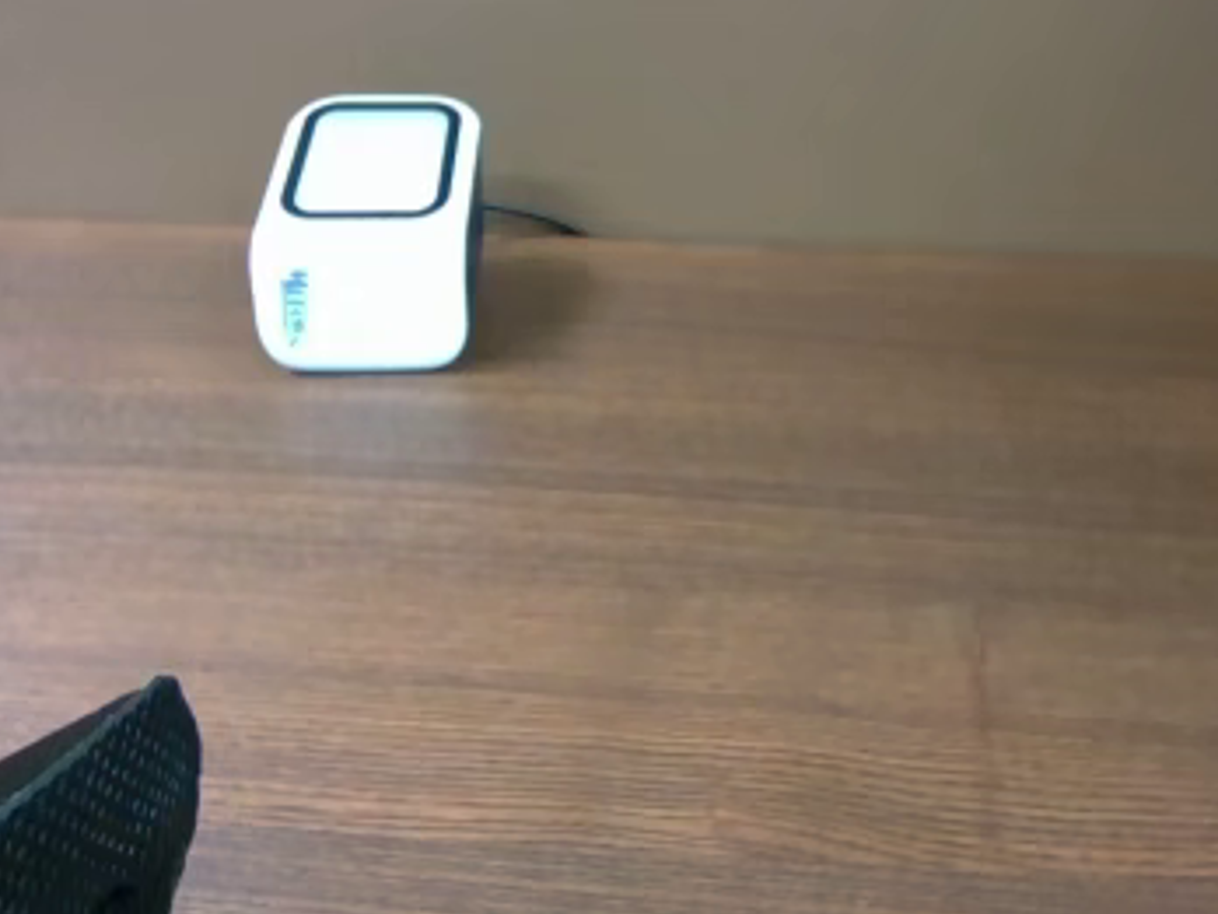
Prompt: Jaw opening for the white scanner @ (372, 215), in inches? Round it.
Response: 4 inches

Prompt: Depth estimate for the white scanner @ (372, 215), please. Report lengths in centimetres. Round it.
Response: 49 centimetres

